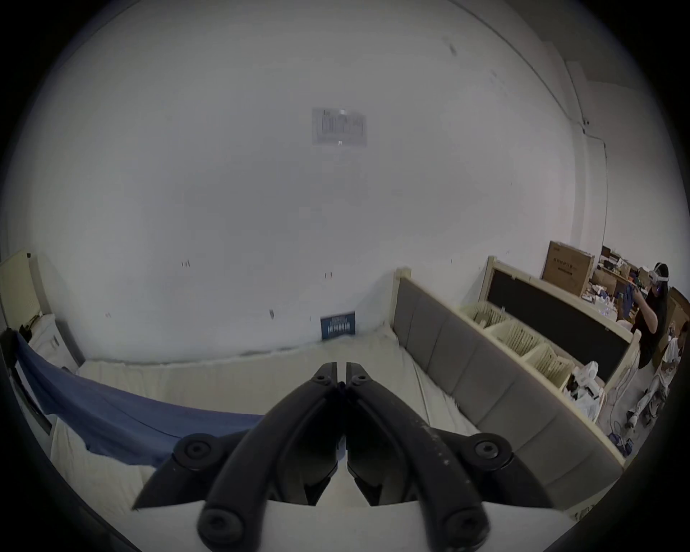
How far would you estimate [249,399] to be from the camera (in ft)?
1.987

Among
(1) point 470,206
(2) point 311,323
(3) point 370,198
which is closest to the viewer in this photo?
(3) point 370,198

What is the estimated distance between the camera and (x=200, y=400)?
554 mm

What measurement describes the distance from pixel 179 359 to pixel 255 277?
2.105ft

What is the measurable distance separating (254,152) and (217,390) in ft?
3.010

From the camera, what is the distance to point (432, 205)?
0.931 metres

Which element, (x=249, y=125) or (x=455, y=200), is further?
(x=455, y=200)

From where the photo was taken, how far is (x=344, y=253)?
2.876 feet

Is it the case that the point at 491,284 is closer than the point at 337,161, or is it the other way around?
the point at 337,161

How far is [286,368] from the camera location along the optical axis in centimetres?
77.8

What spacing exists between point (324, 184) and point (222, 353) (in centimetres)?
91.1

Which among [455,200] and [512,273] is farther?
[512,273]

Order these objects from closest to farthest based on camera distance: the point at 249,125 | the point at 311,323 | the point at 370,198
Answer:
the point at 249,125
the point at 370,198
the point at 311,323

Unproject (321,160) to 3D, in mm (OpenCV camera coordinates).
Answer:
(-92, -452, 706)

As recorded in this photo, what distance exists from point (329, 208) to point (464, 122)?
3.116ft

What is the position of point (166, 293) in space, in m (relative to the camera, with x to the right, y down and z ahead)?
(-0.778, 0.074, 0.666)

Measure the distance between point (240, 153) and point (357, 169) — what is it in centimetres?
46.6

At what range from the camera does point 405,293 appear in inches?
33.81

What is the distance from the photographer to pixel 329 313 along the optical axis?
959 millimetres

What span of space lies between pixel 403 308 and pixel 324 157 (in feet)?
2.360

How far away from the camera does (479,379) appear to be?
1.501ft

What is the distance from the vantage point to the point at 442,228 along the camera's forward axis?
3.293 feet

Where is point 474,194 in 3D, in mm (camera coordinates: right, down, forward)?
(770, -491, 995)
